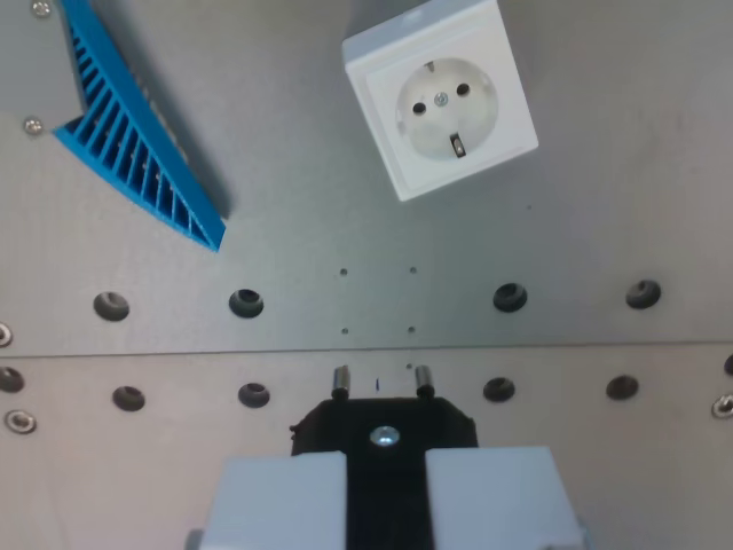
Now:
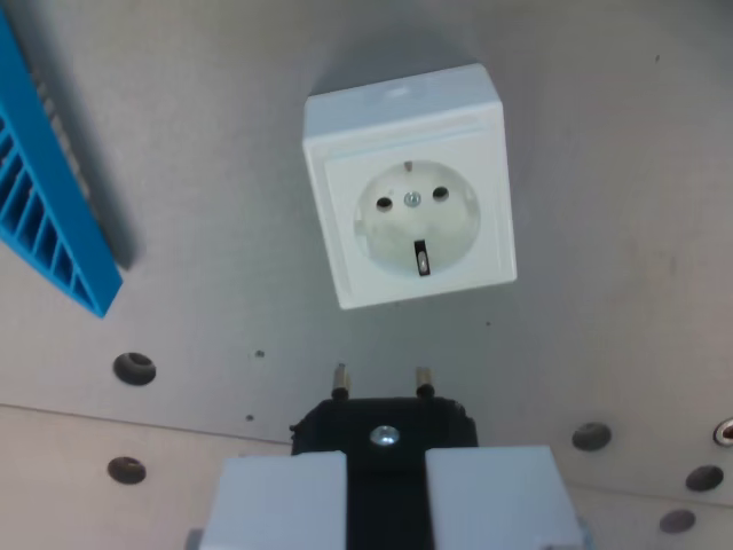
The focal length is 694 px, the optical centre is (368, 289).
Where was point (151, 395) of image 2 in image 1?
[262, 326]
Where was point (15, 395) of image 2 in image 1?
[156, 344]
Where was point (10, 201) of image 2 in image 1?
[132, 170]
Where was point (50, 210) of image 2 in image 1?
[164, 168]
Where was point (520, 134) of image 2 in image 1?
[522, 34]
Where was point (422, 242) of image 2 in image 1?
[455, 134]
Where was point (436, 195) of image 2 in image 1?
[460, 92]
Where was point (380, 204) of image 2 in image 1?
[416, 110]
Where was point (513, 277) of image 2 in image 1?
[536, 145]
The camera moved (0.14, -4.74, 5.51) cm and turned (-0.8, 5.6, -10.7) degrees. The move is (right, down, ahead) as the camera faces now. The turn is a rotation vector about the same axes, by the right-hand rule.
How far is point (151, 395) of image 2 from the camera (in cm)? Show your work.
Same point in image 1: (262, 326)
Lens distortion: small
With the camera's turn undone = (262, 326) rotated by (0.8, -5.6, 10.7) degrees = (187, 290)
Disparity in y = 290 - 395 = -105 px
Pixels from centre = 290 - 289 = 1 px
Depth = (focal length * move down - pixels from centre * move ahead) / disparity = (694 * (-4.74) - 1 * 5.51) / (-105) = (-3289.56 - 5.51) / (-105) = -3295.07 / (-105) = 31.4 cm
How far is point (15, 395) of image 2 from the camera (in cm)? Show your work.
Same point in image 1: (156, 344)
Lens distortion: small
With the camera's turn undone = (156, 344) rotated by (0.8, -5.6, 10.7) degrees = (74, 288)
Disparity in y = 288 - 395 = -107 px
Pixels from centre = 288 - 289 = -1 px
Depth = (focal length * move down - pixels from centre * move ahead) / disparity = (694 * (-4.74) - (-1) * 5.51) / (-107) = (-3289.56 - (-5.51)) / (-107) = -3284.05 / (-107) = 30.7 cm
